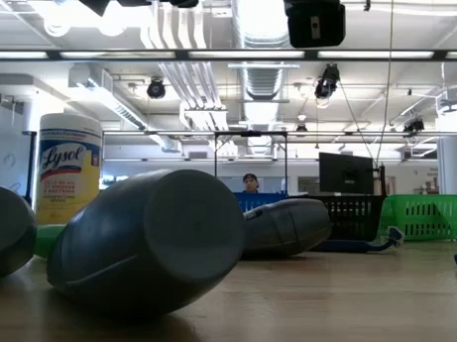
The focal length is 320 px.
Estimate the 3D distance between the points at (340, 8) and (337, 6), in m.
0.015
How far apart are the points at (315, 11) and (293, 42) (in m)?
0.045
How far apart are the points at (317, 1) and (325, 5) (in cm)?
0.9
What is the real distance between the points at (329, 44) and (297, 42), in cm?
3.7
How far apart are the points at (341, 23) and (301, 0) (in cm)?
4.8
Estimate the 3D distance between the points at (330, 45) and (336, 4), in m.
0.044
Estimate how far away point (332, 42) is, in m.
0.357
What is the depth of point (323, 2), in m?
0.327
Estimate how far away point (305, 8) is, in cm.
33.7
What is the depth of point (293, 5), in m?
0.339
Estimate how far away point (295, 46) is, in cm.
37.5
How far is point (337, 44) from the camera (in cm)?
35.6
